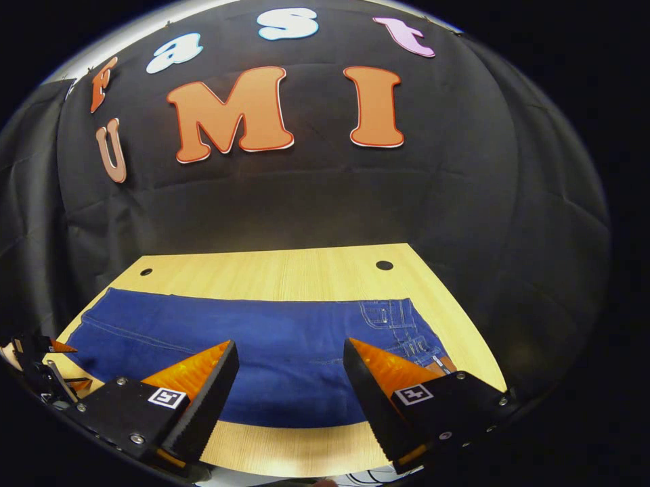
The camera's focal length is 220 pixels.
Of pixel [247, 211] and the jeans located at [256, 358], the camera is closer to the jeans located at [256, 358].
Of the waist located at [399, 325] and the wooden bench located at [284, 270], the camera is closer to the waist.
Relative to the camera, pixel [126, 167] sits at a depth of 42cm.
